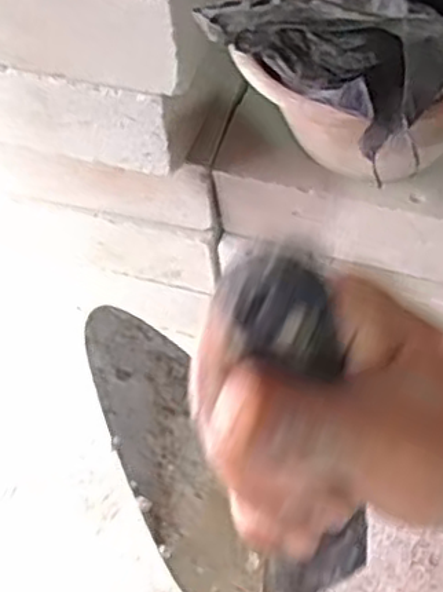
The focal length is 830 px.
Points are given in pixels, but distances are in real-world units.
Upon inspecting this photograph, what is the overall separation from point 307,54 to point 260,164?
11.62 inches

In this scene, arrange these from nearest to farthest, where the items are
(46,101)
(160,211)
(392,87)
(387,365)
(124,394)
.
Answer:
1. (387,365)
2. (124,394)
3. (392,87)
4. (46,101)
5. (160,211)

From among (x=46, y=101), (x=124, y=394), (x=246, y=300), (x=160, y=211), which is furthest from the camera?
(x=160, y=211)

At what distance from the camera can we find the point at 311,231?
31.37 inches

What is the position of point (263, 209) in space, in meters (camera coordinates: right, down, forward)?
(0.041, -0.084, 0.813)

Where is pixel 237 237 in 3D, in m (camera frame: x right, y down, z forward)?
(0.017, -0.060, 0.856)

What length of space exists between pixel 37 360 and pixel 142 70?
739 mm

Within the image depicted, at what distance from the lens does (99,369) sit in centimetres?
41.6

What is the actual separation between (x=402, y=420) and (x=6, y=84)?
1.947 feet

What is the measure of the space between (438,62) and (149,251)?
455 millimetres

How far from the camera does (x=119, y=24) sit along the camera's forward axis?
630 mm

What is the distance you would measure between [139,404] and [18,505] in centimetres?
97.8

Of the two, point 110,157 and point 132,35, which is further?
point 110,157

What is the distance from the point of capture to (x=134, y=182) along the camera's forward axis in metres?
0.821

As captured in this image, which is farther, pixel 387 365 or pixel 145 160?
pixel 145 160

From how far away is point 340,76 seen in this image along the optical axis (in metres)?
0.491

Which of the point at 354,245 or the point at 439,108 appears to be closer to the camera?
the point at 439,108

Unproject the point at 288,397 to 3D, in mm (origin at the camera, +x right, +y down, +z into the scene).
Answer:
(17, 26, 213)

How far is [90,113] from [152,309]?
32.9 cm

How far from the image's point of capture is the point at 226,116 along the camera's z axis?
796 millimetres

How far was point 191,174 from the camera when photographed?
2.580 feet

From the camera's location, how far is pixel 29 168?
839 millimetres

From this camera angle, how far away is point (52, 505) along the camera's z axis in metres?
1.296
